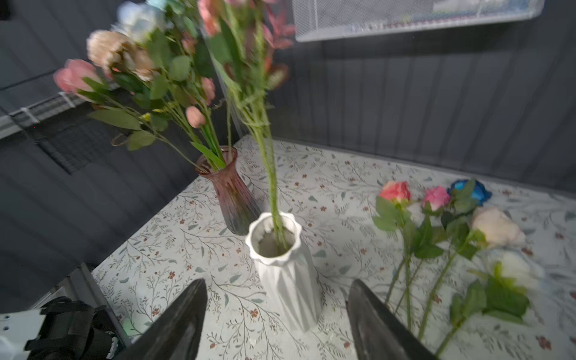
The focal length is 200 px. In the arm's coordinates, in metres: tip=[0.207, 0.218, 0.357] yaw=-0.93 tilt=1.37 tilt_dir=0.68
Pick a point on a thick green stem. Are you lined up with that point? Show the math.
Thick green stem: at (394, 279)
Spot straight below the gripper: below the picture
Error right in the picture ≈ 0.166 m
Error up in the picture ≈ 0.144 m
Picture right, in the arm's axes = (cos(yaw), sin(yaw)) = (cos(-0.93), sin(-0.93)) = (0.598, -0.802)
Picture up, in the arm's axes = (-sin(yaw), cos(yaw)) = (0.802, 0.598)
Move = error right · picture right + error up · picture up = 0.166 · (0.598, -0.802) + 0.144 · (0.802, 0.598) = (0.215, -0.047) m
Goal = tip + move = (0.207, 0.218) + (0.215, -0.047) = (0.422, 0.171) m
Distance to move = √(0.215² + (-0.047)²) = 0.220 m
Lined up (within 0.02 m)? 0.220 ≥ 0.02, so no
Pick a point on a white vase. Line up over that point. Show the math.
White vase: at (289, 274)
Spot straight below the gripper: below the picture
Error right in the picture ≈ -0.015 m
Error up in the picture ≈ 0.077 m
Picture right, in the arm's axes = (cos(yaw), sin(yaw)) = (cos(-0.93), sin(-0.93)) = (0.598, -0.802)
Picture up, in the arm's axes = (-sin(yaw), cos(yaw)) = (0.802, 0.598)
Move = error right · picture right + error up · picture up = -0.015 · (0.598, -0.802) + 0.077 · (0.802, 0.598) = (0.053, 0.058) m
Goal = tip + move = (0.207, 0.218) + (0.053, 0.058) = (0.260, 0.276) m
Distance to move = √(0.053² + 0.058²) = 0.079 m
Lined up before moving (within 0.02 m)? 0.079 ≥ 0.02, so no
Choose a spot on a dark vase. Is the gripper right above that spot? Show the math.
Dark vase: at (238, 206)
Spot straight below the gripper: below the picture
Error right in the picture ≈ -0.143 m
Error up in the picture ≈ 0.296 m
Picture right, in the arm's axes = (cos(yaw), sin(yaw)) = (cos(-0.93), sin(-0.93)) = (0.598, -0.802)
Picture up, in the arm's axes = (-sin(yaw), cos(yaw)) = (0.802, 0.598)
Move = error right · picture right + error up · picture up = -0.143 · (0.598, -0.802) + 0.296 · (0.802, 0.598) = (0.152, 0.292) m
Goal = tip + move = (0.207, 0.218) + (0.152, 0.292) = (0.359, 0.510) m
Distance to move = √(0.152² + 0.292²) = 0.329 m
Lined up (within 0.02 m)? 0.329 ≥ 0.02, so no
